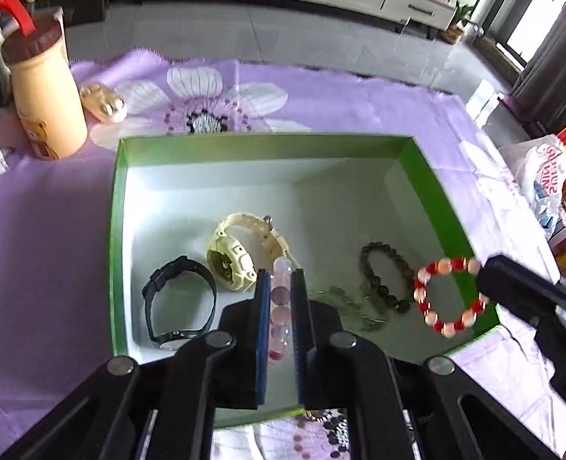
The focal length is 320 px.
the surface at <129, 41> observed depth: 109.1 cm.
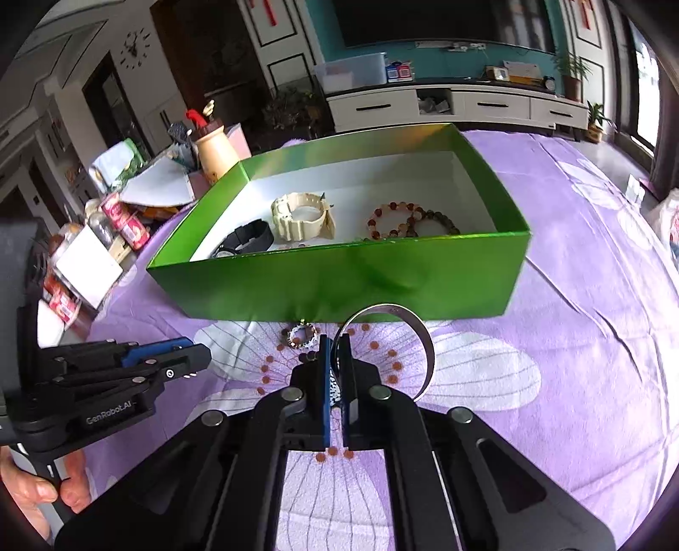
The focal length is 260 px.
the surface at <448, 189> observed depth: 26.6 cm.
